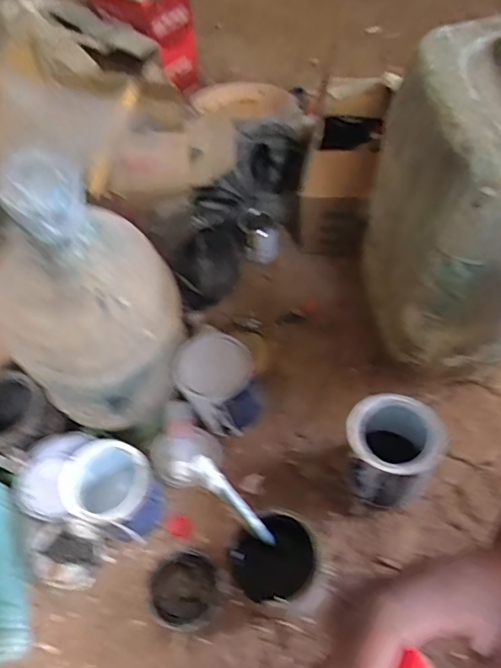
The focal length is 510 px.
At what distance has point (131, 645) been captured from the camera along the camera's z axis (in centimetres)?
63.4

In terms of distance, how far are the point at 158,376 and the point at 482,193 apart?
1.443ft

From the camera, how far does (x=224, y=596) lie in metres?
0.661

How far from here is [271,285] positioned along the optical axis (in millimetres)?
1007

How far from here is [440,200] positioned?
56.5 cm

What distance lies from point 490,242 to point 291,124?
2.592ft

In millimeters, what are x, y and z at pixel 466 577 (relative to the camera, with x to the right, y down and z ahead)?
(92, 104, 213)

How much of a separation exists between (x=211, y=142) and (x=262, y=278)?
0.944 ft

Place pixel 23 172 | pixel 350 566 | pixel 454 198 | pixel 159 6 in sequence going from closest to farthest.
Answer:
pixel 23 172
pixel 454 198
pixel 350 566
pixel 159 6

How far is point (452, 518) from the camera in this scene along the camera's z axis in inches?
27.94

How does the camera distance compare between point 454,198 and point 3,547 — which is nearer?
point 454,198

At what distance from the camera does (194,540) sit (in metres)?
0.706

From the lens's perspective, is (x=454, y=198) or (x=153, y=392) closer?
(x=454, y=198)

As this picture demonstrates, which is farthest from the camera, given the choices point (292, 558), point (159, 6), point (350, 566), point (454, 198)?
point (159, 6)

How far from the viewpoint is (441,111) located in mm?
556

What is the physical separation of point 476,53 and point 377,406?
418 millimetres

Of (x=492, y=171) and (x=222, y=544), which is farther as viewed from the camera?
(x=222, y=544)

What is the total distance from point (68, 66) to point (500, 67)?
0.835 m

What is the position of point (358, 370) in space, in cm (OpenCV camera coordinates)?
(17.3, 6.1, 82.5)

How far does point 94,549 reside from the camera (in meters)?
0.697

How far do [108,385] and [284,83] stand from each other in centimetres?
124.8

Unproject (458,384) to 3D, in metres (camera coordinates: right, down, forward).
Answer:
(0.330, 0.084, 0.825)

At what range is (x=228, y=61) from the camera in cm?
171.0
